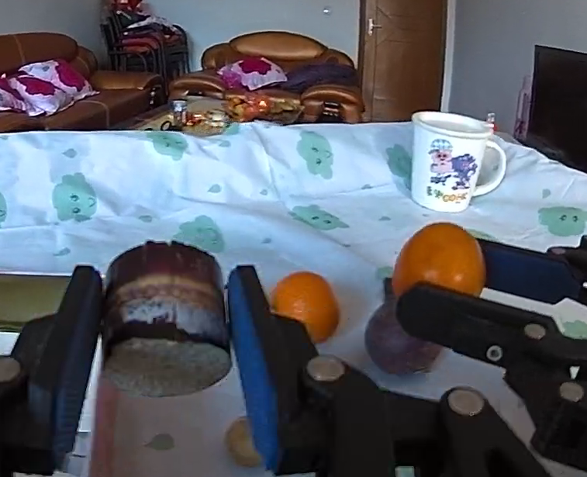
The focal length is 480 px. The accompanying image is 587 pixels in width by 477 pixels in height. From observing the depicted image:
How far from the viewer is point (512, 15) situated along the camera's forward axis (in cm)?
294.8

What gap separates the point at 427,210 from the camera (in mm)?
531

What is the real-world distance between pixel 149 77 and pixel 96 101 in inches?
30.63

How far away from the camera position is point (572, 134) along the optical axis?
1714 mm

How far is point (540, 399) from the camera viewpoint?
108mm

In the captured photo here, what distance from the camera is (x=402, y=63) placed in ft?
14.012

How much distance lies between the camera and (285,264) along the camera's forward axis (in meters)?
0.394

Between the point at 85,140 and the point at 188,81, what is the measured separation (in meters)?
3.273

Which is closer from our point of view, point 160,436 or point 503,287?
point 503,287

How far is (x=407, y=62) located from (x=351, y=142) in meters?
4.115

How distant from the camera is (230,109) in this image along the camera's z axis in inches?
92.75

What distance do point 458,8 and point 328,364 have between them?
4696 mm

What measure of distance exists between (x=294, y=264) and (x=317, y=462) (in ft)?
1.040

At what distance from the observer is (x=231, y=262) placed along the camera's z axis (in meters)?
0.385

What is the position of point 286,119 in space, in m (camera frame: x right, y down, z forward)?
(-0.028, -0.616, 2.444)

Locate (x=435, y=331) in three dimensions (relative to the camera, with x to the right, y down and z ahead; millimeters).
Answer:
(47, 31, 149)

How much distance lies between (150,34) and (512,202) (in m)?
4.041

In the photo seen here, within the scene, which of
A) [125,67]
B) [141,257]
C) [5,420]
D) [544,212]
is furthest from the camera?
[125,67]

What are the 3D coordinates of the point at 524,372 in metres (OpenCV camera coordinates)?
(0.067, 0.039, 0.119)

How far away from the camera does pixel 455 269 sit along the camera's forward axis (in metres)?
0.154

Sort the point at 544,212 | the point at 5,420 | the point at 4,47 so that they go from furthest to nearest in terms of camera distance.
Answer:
the point at 4,47 → the point at 544,212 → the point at 5,420

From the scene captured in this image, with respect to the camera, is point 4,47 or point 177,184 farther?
point 4,47

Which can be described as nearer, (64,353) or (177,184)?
(64,353)
